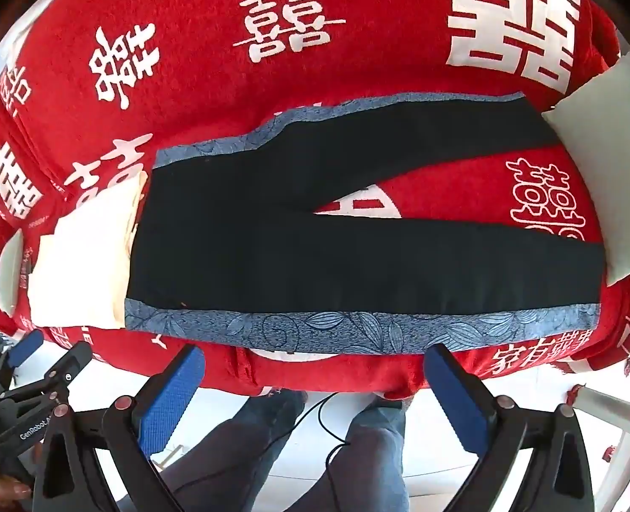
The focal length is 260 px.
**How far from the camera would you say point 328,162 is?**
~14.2 inches

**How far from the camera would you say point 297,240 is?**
~12.9 inches

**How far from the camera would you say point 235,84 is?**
~15.2 inches

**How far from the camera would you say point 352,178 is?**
~13.7 inches

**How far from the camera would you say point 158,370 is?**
~15.1 inches

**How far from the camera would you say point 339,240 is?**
~12.4 inches

